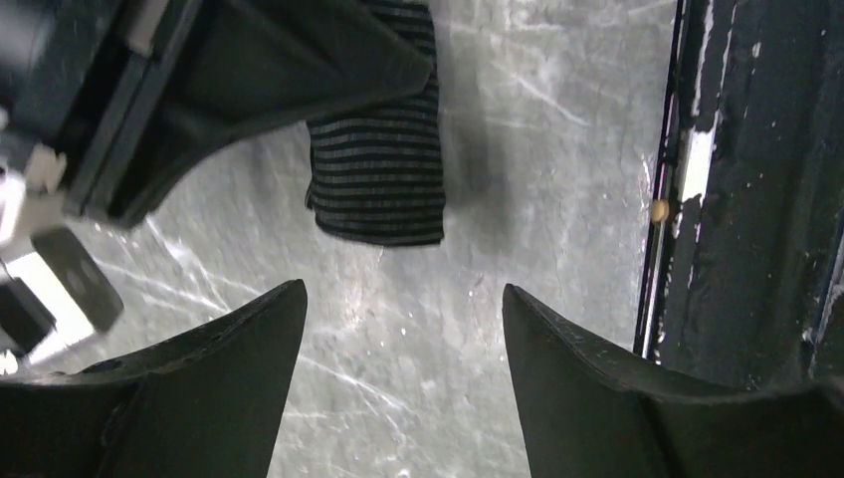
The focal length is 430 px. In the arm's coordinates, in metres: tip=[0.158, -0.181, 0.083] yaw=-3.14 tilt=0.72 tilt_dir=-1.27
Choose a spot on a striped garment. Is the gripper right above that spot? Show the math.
Striped garment: at (376, 193)
Where the gripper would land: (446, 246)
Gap right in the image ≈ -0.019 m
Gap up in the image ≈ 0.031 m
Image right, in the arm's axes = (cos(yaw), sin(yaw)) = (cos(-3.14), sin(-3.14)) = (-1.000, -0.002)
Image up, in the arm's axes = (-sin(yaw), cos(yaw)) = (0.002, -1.000)
Move = gap right × image right + gap up × image up = -0.019 × (-1.000, -0.002) + 0.031 × (0.002, -1.000) = (0.019, -0.031) m
Target = tip + move = (0.158, -0.181) + (0.019, -0.031) = (0.177, -0.212) m
Length of the move = √(0.019² + (-0.031)²) = 0.036 m
Lined up (within 0.02 m)? 0.036 ≥ 0.02, so no
